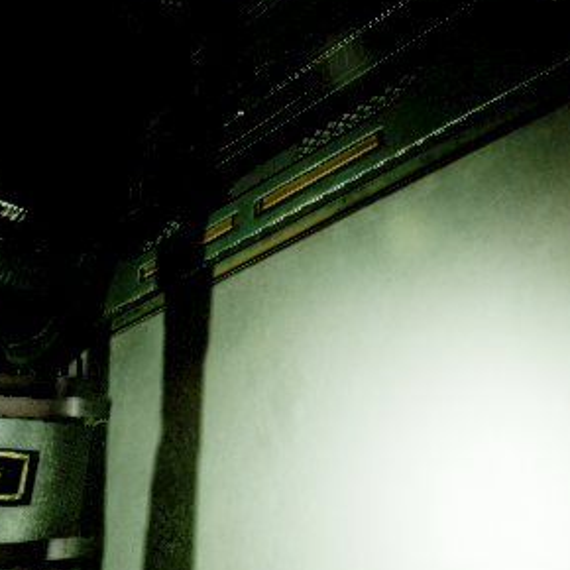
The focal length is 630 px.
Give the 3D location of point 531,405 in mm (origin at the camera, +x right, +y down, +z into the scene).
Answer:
(617, 294, 1580)

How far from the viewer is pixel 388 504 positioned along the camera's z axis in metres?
1.82

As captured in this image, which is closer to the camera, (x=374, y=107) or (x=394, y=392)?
(x=394, y=392)

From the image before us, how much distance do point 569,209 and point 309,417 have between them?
1.03 m

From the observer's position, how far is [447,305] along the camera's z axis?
6.01ft

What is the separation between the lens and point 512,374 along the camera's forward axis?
164 cm

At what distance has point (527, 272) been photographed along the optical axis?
65.5 inches

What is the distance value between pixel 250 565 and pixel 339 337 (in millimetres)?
708

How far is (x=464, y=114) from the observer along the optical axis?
6.22 feet

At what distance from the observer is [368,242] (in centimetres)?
212

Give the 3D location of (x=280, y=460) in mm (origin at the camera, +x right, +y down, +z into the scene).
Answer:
(2, 531, 2154)

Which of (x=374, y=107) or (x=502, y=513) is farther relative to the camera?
(x=374, y=107)

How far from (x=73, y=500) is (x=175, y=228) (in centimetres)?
117

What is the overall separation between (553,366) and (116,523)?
5.92 ft

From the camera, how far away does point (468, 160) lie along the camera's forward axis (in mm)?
1897

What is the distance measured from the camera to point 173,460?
8.32 feet

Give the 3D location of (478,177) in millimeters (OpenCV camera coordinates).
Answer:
(597, -328, 1854)

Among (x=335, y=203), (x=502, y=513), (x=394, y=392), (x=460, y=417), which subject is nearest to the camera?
(x=502, y=513)

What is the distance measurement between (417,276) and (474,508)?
64 cm

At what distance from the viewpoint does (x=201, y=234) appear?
2771 millimetres

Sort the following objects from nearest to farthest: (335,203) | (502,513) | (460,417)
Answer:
1. (502,513)
2. (460,417)
3. (335,203)

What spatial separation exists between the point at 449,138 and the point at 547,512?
3.61 feet
